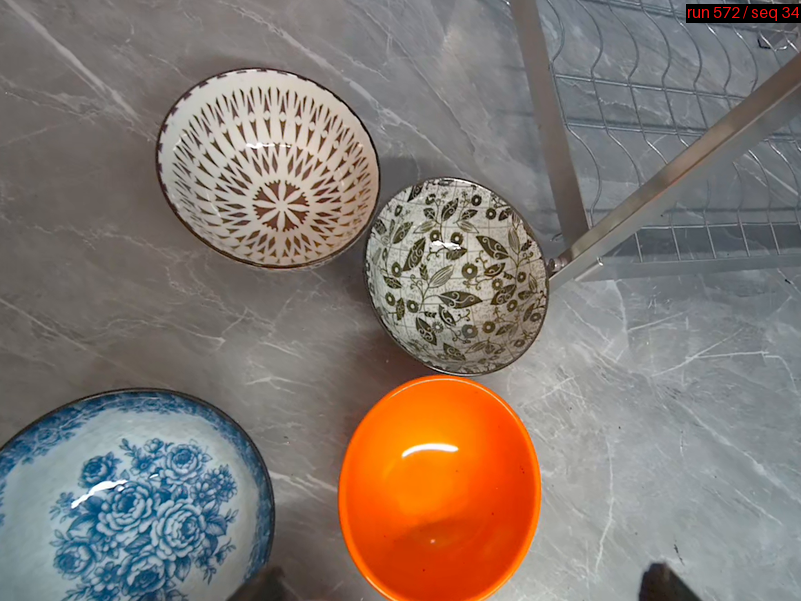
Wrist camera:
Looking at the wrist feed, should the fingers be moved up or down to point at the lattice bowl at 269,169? That's a move up.
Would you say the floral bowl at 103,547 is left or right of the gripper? Should be left.
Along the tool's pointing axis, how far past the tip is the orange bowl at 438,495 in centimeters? About 14.7 centimetres along the axis.
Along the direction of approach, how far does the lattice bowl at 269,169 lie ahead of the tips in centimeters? Looks like 24.3 centimetres.
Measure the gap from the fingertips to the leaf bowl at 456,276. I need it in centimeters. My estimate: 24.6 centimetres.
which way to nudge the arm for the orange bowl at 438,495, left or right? Left, that's it.
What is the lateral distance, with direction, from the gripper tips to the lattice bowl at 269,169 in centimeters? Just about 12.4 centimetres left.
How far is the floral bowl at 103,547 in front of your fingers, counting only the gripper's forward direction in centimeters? Approximately 9.7 centimetres.
